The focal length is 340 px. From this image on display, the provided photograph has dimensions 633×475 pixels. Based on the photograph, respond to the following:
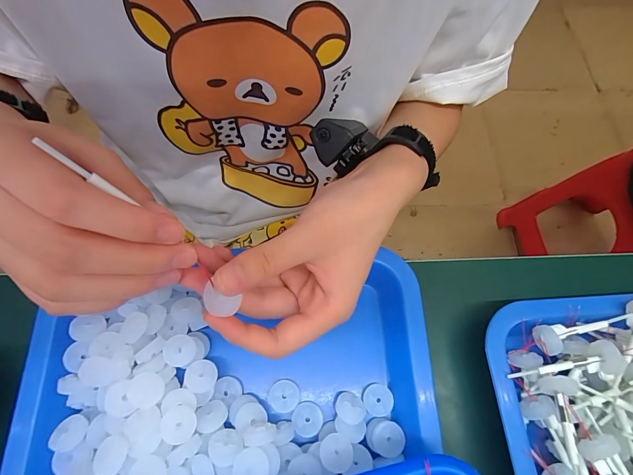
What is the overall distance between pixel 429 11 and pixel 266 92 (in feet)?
0.474

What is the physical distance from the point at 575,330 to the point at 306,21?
0.964 ft

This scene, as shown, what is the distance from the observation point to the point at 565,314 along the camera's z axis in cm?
24.5

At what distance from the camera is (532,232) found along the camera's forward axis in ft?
3.229

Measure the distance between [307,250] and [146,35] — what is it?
207 millimetres

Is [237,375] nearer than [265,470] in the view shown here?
No

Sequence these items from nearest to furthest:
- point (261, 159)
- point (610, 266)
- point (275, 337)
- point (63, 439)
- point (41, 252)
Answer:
point (41, 252)
point (275, 337)
point (63, 439)
point (610, 266)
point (261, 159)

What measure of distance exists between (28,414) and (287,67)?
0.297 m

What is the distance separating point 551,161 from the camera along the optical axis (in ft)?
3.965

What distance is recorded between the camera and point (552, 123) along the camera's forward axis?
129.1 centimetres

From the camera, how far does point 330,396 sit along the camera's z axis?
0.800ft

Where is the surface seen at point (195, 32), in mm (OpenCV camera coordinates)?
(-86, -146, 239)

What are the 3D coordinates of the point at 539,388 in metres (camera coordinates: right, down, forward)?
(0.149, 0.101, 0.224)

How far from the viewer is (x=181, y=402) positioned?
21.7 cm

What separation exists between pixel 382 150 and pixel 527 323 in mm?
166

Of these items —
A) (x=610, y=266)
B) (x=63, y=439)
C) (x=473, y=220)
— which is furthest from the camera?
(x=473, y=220)

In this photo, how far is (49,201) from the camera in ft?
0.395

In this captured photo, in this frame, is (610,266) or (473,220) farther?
(473,220)

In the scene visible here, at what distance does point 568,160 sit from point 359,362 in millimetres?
1363

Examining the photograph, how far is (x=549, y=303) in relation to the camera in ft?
0.810

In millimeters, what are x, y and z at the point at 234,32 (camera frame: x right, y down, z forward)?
(-60, -149, 243)

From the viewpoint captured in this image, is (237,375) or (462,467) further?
(237,375)

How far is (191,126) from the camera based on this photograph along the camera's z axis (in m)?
0.335
